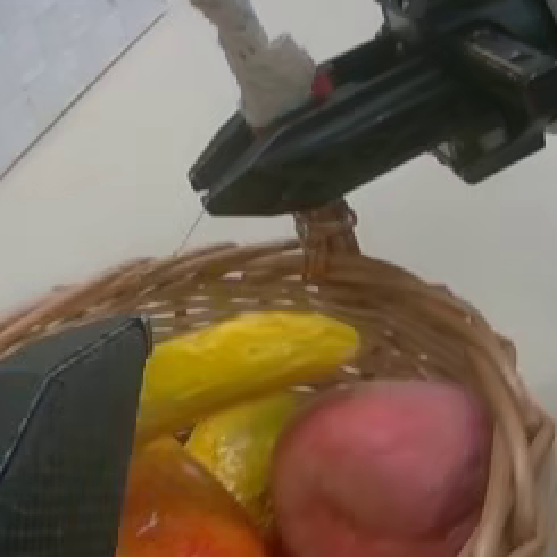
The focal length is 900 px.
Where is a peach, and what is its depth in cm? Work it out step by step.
Position in the image: (376, 492)
Opposite edges: (271, 500), (483, 500)
Size in pixels = 483 − 271 = 212 px
Physical size ≈ 5.6 cm
Depth = focal length × physical size / size in pixels = 900 × 5.6 / 212 = 23.8 cm
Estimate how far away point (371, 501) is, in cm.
21.8
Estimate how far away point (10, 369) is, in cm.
7.8
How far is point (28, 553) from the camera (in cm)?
6.8
